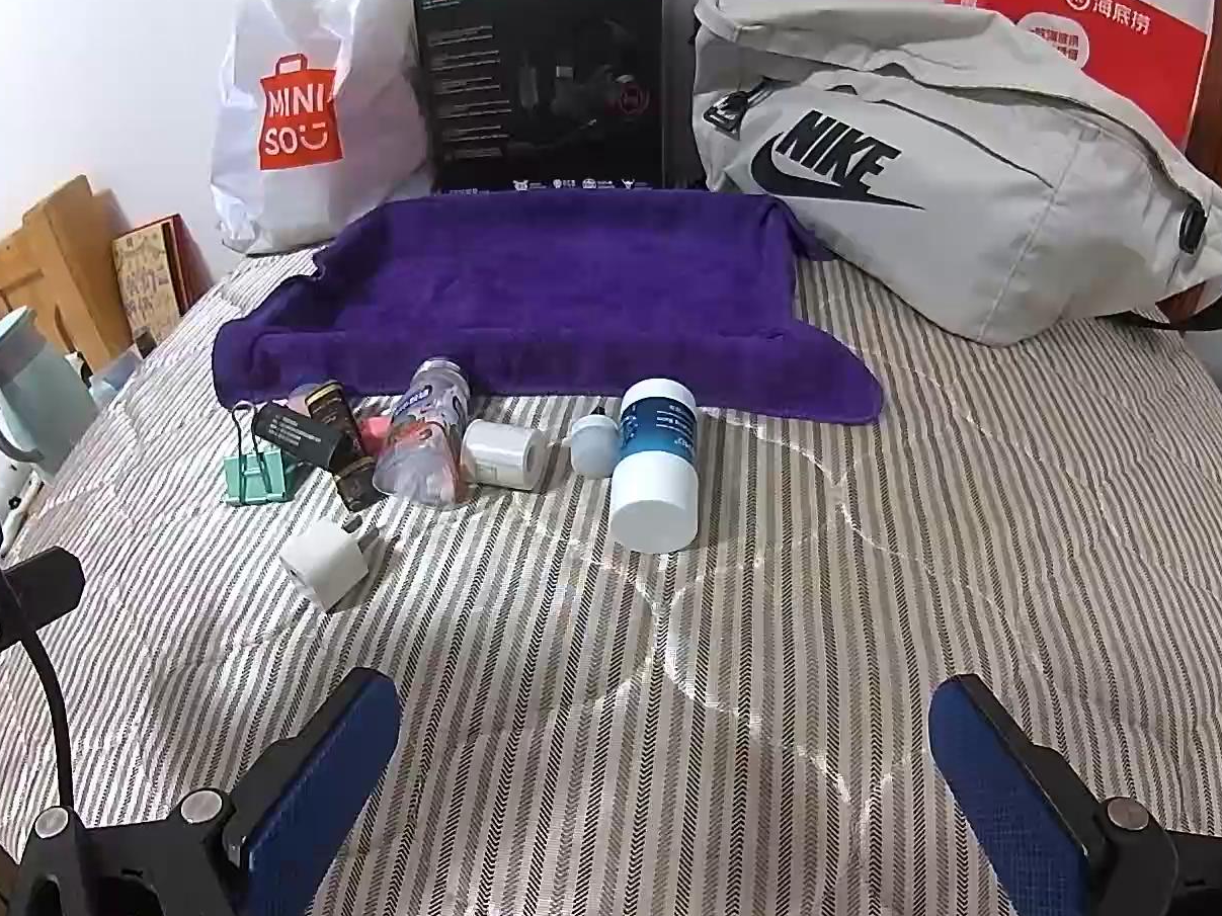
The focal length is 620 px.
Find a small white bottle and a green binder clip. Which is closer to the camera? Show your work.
Small white bottle: pixel (655, 477), depth ≈ 24.4 cm
Green binder clip: pixel (256, 477), depth ≈ 28.0 cm
Comparison: 24.4 < 28.0
Answer: small white bottle
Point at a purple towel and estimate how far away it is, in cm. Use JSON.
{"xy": [538, 289], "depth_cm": 39.8}
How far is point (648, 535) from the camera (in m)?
0.251
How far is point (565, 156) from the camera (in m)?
0.476
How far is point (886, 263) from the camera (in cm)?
37.3
